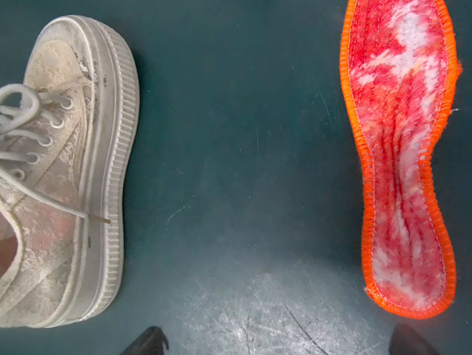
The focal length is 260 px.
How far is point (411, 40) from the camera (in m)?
0.184
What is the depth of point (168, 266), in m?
0.230
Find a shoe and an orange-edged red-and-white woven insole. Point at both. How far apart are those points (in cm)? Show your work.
Shoe: pixel (51, 148), depth ~ 20.3 cm
Orange-edged red-and-white woven insole: pixel (401, 69), depth ~ 18.2 cm
Offset in the image plane ~ 26.8 cm
Depth offset = 20.3 - 18.2 = 2.1 cm
Total distance = sqrt(offset in the image plane**2 + depth offset**2) = sqrt(26.8**2 + 2.1**2) = 26.9 cm
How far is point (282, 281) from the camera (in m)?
0.202
